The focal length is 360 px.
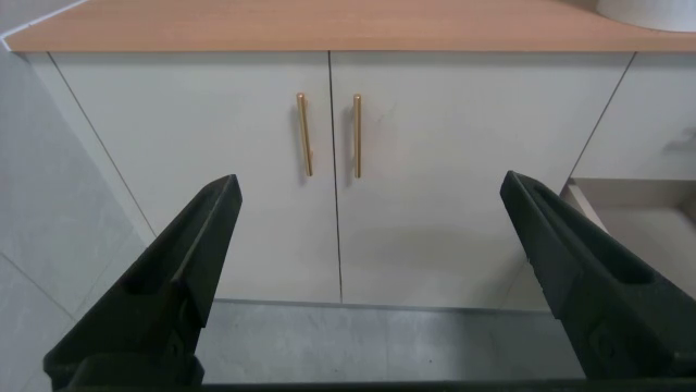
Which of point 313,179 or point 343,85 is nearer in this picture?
point 343,85

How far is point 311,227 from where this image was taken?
0.709 m

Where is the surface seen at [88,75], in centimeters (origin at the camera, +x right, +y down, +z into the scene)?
(-37.2, -17.9, 50.3)

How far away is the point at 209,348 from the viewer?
923mm

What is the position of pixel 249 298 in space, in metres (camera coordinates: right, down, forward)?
(-0.248, 0.257, 0.909)

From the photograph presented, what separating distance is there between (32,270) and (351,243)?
53.1 centimetres

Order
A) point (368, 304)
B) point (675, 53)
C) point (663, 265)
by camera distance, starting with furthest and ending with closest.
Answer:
point (368, 304), point (663, 265), point (675, 53)

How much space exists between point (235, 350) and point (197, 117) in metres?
0.654

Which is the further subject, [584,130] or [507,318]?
[507,318]

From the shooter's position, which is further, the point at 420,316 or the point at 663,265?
the point at 420,316

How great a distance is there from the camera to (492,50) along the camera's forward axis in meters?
0.443

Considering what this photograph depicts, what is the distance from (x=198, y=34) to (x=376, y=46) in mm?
237

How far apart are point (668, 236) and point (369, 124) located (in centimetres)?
65.8

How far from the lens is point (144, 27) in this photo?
1.595ft

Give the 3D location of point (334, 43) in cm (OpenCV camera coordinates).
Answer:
(-1.4, -19.8, 44.5)

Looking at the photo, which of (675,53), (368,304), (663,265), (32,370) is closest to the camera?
(675,53)

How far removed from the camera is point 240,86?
0.502m

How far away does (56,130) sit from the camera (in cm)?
54.3

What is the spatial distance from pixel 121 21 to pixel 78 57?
0.272 ft

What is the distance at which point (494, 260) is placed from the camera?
76.2 centimetres

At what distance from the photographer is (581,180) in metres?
0.600

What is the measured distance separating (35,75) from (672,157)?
0.996 m

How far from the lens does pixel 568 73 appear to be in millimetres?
469
